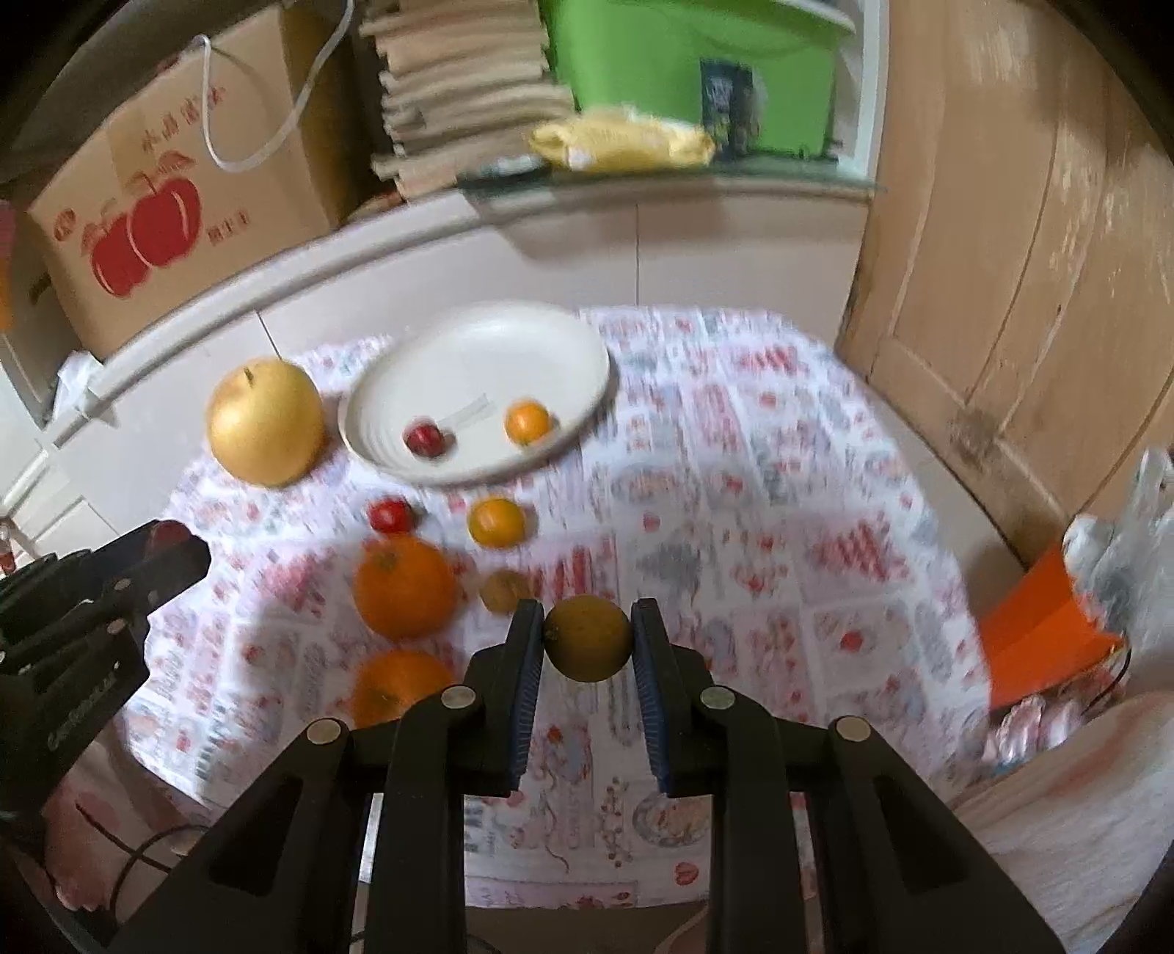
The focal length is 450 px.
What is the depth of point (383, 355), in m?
0.331
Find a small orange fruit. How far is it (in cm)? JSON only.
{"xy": [527, 422], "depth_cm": 26.5}
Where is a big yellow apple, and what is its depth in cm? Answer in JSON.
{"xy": [266, 422], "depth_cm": 23.3}
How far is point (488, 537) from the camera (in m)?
0.227
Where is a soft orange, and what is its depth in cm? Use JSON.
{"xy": [405, 588], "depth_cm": 18.6}
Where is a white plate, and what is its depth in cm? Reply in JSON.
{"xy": [483, 359], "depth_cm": 34.0}
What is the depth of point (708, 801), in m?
0.151
